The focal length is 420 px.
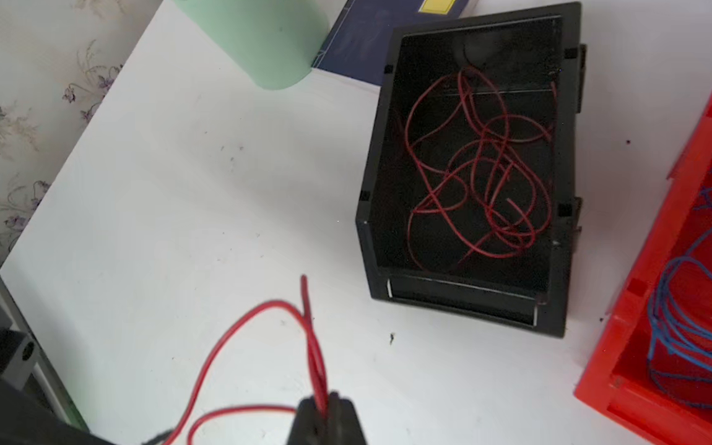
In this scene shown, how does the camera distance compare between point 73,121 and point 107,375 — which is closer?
point 107,375

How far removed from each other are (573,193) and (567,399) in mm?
125

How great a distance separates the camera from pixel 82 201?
20.31 inches

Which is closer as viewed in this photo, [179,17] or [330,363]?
[330,363]

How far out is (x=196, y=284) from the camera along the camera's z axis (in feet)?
1.339

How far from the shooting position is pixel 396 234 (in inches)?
12.34

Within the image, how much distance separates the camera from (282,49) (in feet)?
1.268

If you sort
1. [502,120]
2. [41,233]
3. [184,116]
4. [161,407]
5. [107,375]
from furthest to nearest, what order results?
[41,233] → [184,116] → [107,375] → [161,407] → [502,120]

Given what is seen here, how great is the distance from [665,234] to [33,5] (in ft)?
2.278

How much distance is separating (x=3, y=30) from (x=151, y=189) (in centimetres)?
29.1

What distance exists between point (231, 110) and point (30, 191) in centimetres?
38.4

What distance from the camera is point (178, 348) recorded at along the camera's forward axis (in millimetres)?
396

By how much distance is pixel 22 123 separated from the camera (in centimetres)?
54.2

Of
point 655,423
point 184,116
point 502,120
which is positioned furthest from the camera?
point 184,116

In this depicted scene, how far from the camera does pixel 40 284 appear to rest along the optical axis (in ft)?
1.651

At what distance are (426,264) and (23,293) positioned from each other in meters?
0.523

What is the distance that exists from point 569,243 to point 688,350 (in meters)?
0.100

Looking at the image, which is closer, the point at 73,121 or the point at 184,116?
the point at 184,116

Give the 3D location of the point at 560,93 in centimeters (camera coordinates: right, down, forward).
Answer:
(11.5, -7.0, 24.3)

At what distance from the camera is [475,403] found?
0.294 m

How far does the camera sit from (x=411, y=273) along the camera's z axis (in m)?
0.284

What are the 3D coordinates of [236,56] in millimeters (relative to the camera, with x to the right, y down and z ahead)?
(-118, -154, 391)

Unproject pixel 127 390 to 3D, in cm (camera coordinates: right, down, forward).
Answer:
(-22.7, 15.3, 40.6)
